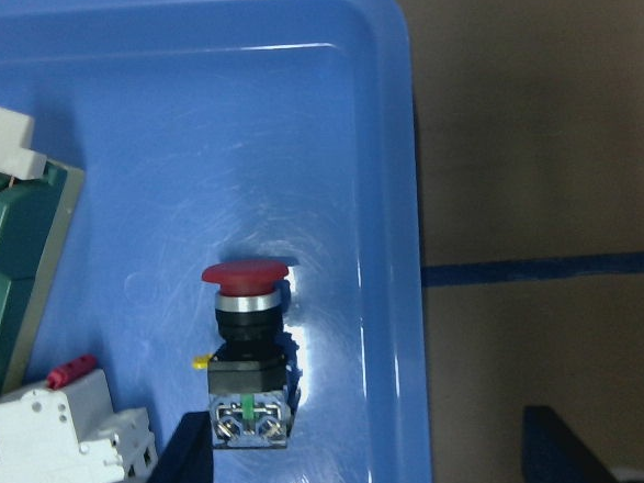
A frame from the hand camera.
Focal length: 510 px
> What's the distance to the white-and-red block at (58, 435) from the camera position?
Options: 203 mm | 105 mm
203 mm
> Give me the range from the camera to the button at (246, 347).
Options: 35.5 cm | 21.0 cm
21.0 cm
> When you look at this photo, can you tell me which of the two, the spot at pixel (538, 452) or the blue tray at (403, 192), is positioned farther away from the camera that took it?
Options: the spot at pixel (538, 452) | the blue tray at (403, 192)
the blue tray at (403, 192)
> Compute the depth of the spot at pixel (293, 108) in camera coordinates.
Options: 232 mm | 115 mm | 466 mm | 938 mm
232 mm
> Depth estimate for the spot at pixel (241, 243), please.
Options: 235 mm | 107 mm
235 mm
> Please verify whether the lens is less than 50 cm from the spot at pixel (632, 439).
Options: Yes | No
Yes
